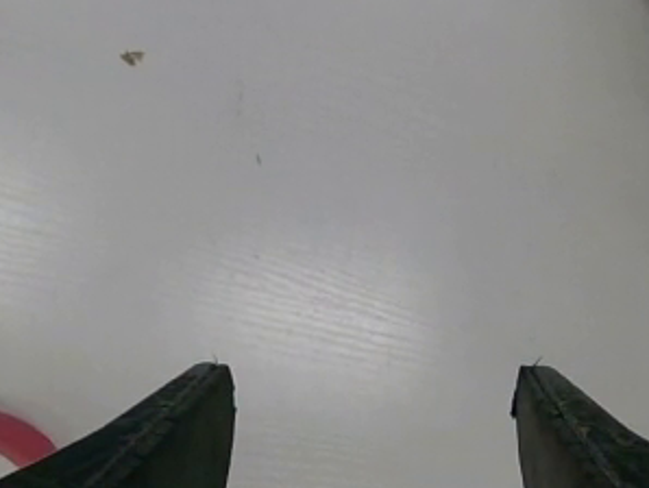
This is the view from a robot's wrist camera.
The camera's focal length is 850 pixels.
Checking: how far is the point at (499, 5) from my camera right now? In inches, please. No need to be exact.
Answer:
18 in
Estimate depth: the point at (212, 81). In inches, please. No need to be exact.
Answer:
16 in
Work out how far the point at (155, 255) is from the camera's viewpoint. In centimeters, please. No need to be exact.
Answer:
38 cm
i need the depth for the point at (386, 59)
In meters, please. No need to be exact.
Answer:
0.43 m
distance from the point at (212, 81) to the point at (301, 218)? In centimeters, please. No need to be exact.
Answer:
7 cm
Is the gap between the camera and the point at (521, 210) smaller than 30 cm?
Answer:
no
